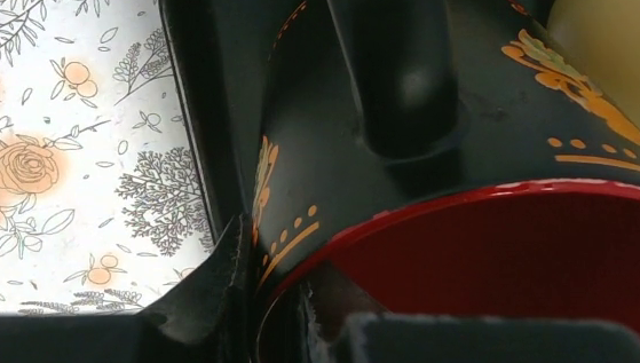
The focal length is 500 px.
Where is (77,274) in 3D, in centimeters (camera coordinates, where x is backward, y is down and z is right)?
(-24.4, 4.8, -12.5)

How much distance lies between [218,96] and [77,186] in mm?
81

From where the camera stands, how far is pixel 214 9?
0.630 feet

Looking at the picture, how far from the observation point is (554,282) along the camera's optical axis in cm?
15.7

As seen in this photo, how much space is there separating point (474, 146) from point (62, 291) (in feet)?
0.764

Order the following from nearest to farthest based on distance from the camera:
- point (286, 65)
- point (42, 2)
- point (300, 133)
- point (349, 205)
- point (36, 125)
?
point (349, 205)
point (300, 133)
point (286, 65)
point (42, 2)
point (36, 125)

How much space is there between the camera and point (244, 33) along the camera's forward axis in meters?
0.199

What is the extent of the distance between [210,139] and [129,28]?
0.182ft

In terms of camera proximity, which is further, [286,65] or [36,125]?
[36,125]

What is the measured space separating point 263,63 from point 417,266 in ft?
0.340

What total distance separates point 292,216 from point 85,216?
16.7 centimetres

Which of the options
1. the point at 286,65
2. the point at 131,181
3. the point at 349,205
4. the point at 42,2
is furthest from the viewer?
the point at 131,181

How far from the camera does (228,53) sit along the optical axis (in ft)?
0.661

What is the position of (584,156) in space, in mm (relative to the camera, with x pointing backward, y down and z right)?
(-91, -5, 46)

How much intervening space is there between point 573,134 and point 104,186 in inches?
7.67

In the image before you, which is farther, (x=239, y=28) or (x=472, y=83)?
(x=239, y=28)

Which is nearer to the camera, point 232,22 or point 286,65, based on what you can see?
point 286,65

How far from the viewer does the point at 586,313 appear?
15.0 centimetres

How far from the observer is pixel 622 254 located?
14.3cm

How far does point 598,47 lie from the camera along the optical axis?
178 millimetres

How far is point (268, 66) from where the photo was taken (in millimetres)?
194

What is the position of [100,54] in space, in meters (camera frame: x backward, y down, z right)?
(-0.194, -0.052, -0.091)

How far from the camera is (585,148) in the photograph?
0.306ft
